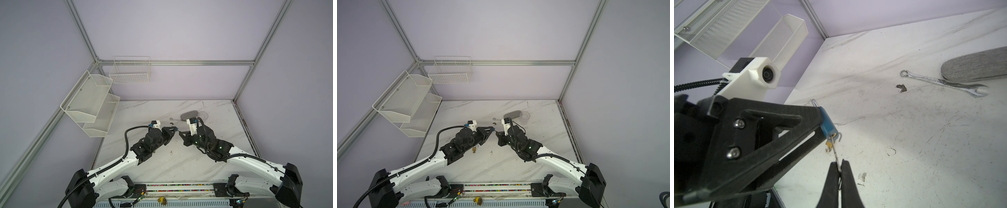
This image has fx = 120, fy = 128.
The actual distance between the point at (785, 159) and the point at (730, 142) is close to 4 cm.
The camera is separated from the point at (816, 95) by 51 cm.
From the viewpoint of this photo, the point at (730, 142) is 8 cm away.
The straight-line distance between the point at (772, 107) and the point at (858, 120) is 29 cm.
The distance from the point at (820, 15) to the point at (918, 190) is 81 cm.
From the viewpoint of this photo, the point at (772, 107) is 10 cm away.
